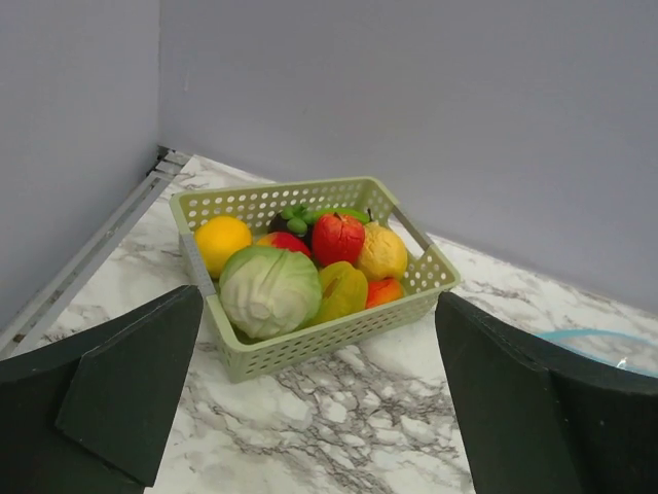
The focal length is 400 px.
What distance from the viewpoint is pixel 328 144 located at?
1.993 ft

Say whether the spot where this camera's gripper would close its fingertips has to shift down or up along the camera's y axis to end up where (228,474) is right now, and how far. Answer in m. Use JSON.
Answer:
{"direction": "down", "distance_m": 0.171}

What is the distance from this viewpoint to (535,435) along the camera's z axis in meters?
0.075

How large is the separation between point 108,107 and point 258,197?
0.658 feet

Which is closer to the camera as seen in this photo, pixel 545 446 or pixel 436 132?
pixel 545 446

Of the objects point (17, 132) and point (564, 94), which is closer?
point (17, 132)

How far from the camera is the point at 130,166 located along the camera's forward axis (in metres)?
0.562

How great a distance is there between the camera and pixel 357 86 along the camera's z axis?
1.785 ft

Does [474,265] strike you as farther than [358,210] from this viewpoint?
Yes

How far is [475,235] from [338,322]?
1.264ft

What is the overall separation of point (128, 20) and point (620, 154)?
2.135ft

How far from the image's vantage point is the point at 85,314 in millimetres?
400

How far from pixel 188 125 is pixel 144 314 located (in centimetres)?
57.4

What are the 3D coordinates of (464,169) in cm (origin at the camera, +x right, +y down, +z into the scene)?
(19.8, -12.3, 60.1)

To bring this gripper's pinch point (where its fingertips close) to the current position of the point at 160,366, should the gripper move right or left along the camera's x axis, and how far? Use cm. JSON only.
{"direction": "left", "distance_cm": 4.3}

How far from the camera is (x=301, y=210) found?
50.5cm

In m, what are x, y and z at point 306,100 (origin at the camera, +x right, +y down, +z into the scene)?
(-0.035, -0.214, 0.567)

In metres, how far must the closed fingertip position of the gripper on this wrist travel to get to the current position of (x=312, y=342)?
0.262

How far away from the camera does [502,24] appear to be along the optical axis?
47.0cm

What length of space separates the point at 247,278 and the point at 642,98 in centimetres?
53.3

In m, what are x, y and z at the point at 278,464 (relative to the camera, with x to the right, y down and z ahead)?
(-0.048, 0.190, 0.357)

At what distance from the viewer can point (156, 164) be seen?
0.637 meters

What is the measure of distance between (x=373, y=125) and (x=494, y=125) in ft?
0.542

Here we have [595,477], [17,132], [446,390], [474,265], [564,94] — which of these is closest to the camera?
[595,477]

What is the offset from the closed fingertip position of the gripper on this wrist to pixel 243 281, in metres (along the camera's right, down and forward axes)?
(-0.069, 0.006, 0.194)

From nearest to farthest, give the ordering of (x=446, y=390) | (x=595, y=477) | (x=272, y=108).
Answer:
1. (x=595, y=477)
2. (x=446, y=390)
3. (x=272, y=108)

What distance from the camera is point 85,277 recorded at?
433mm
